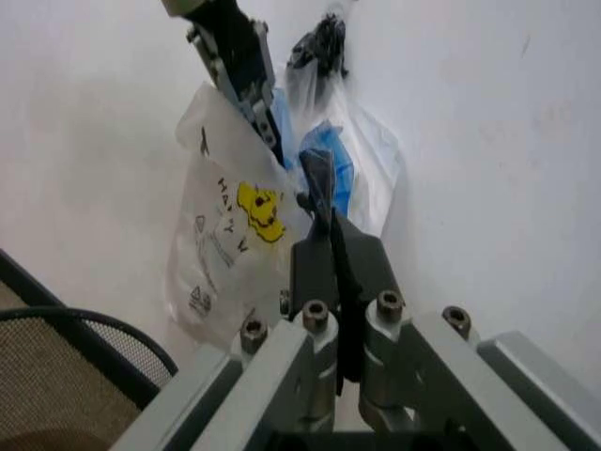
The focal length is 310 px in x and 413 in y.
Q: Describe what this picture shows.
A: A robot gripper points down at clear plastic packaging with a yellow print on a white surface, while a second gripper reaches in from the top and a dark mesh container sits at the lower left.
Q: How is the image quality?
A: Somewhat soft and low resolution
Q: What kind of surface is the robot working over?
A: A plain white surface
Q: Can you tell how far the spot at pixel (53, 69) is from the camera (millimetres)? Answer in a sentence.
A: I'd say 643 mm.
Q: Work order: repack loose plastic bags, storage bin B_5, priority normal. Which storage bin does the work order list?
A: B_5
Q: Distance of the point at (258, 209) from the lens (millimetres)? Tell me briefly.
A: Approximately 474 mm.
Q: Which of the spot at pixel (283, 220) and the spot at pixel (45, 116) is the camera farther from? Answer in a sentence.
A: The spot at pixel (45, 116) is the farther one.
